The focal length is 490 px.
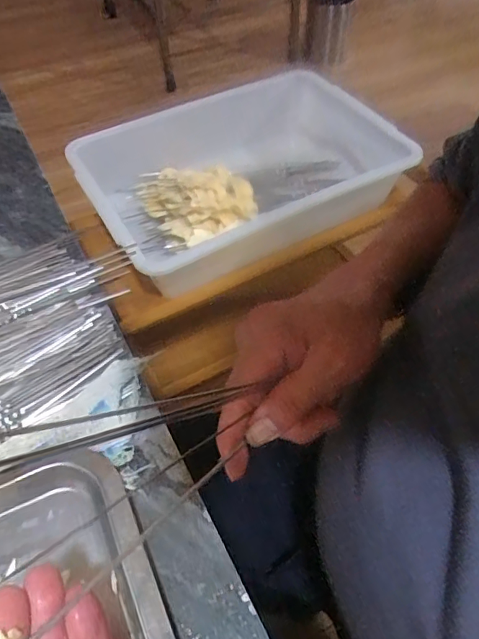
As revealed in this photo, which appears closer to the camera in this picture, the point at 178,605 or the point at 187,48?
the point at 178,605

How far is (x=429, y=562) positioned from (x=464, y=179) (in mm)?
272

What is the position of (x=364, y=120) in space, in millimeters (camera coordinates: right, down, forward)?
(191, -305, 744)

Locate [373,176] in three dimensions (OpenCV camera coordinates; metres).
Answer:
(0.172, -0.184, 0.626)

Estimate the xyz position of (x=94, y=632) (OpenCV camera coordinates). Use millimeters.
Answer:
(-64, 139, 215)

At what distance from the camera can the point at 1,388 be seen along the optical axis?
1.150 feet

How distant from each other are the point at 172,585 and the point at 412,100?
216.4cm

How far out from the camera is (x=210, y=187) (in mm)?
651

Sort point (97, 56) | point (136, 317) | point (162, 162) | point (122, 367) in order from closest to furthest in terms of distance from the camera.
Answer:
point (122, 367) < point (136, 317) < point (162, 162) < point (97, 56)

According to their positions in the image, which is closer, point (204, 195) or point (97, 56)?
point (204, 195)

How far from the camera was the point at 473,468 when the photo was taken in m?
0.249

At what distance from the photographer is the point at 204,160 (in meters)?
0.745

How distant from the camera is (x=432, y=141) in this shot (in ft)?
6.294

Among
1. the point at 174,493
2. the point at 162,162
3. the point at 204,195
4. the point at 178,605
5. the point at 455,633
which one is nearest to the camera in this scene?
the point at 455,633

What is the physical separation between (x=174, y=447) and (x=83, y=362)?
0.097 metres

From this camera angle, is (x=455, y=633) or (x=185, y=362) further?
(x=185, y=362)

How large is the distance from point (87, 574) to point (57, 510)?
0.044 m

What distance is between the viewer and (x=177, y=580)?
0.280 meters

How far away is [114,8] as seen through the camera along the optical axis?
90.90 inches

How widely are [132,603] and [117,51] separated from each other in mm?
2553

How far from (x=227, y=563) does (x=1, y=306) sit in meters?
0.266

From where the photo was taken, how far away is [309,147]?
755 mm

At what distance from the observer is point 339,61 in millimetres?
2055
